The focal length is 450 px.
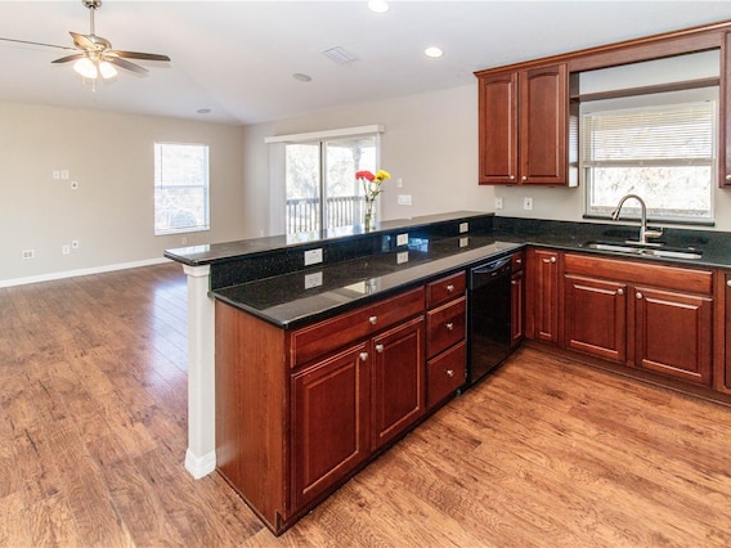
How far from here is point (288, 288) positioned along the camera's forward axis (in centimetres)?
213

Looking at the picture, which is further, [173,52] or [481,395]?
[173,52]

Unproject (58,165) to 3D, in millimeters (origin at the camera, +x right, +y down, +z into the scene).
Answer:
(-4169, -1480, 6337)

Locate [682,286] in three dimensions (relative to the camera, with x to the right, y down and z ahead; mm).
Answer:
(2015, 77, 2816)

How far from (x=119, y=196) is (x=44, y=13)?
3209 mm

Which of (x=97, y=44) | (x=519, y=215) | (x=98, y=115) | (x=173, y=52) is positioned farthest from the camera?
(x=98, y=115)

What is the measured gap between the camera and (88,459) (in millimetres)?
2309

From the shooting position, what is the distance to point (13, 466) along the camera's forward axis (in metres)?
2.25

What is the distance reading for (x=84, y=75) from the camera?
3691mm

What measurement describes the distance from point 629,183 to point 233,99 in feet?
17.1

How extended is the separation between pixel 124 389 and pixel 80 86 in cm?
451

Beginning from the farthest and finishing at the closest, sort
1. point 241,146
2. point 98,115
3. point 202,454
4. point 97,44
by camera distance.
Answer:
point 241,146 > point 98,115 > point 97,44 > point 202,454

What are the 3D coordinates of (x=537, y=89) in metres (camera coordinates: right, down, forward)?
(1.41, -1.51, 3.68)

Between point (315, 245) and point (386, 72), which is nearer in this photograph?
point (315, 245)

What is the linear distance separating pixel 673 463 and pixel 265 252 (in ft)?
7.48

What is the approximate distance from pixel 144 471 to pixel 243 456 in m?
0.61

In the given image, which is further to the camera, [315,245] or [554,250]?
[554,250]

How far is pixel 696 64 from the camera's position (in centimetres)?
310

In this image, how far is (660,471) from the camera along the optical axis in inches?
84.4

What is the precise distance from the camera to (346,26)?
3.84 m

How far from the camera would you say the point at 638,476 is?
2.11 metres

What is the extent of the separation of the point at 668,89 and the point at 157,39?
4.78 m

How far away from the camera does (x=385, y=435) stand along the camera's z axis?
2.24 meters
